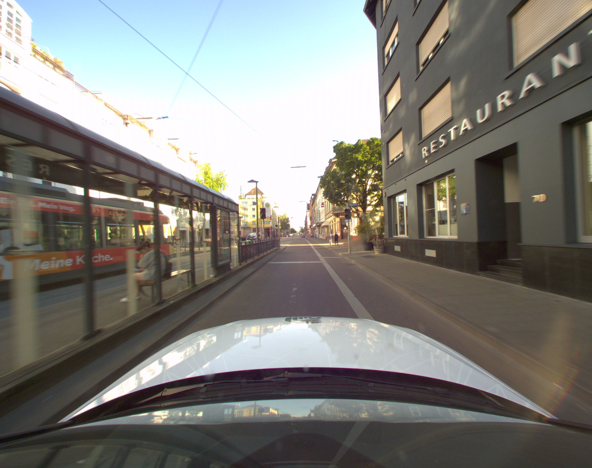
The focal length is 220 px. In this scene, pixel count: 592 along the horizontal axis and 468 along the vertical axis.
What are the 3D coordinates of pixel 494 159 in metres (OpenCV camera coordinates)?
(5.71, -2.13, 6.51)

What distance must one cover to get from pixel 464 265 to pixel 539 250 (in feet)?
7.65

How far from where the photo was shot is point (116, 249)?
31.1 feet

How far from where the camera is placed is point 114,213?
379 inches

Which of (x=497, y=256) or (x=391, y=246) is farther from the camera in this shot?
(x=391, y=246)

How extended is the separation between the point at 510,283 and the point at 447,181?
4120mm

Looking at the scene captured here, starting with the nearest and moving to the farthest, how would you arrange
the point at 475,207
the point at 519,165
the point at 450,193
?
the point at 519,165 → the point at 475,207 → the point at 450,193

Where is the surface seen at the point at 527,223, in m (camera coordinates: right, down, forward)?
(5.13, -0.21, 5.00)

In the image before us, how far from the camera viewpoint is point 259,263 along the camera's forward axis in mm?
10672

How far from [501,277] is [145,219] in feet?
47.1

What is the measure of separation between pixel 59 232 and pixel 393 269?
11594 millimetres

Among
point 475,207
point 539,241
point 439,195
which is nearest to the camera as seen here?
point 539,241

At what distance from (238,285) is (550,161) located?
7823mm

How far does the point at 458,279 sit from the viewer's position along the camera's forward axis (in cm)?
599

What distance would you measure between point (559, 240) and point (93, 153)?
26.5ft

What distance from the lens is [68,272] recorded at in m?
7.52

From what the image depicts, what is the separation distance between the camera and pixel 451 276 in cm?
641

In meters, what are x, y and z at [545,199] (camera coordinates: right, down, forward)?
(5.14, -0.68, 4.63)

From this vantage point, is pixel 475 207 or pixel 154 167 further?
pixel 475 207

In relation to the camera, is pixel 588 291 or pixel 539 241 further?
pixel 539 241

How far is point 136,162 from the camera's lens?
3.65 m

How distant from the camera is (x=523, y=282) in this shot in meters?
5.05

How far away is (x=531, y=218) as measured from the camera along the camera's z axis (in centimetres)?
490
